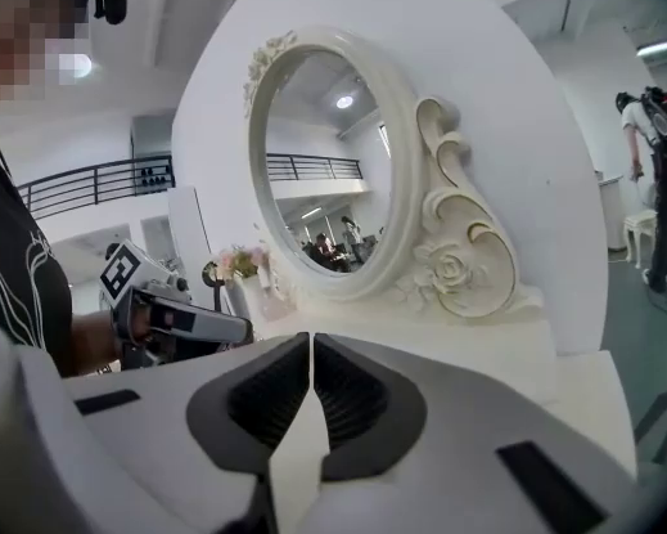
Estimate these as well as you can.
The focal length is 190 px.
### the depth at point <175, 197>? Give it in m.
About 1.329 metres.

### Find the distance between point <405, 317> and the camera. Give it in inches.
About 13.6 inches.

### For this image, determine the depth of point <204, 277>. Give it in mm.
About 1070 millimetres.

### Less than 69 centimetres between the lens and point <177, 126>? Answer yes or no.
No.

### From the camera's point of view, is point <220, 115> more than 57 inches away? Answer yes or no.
No.

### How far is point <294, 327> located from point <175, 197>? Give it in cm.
About 171.8 centimetres.

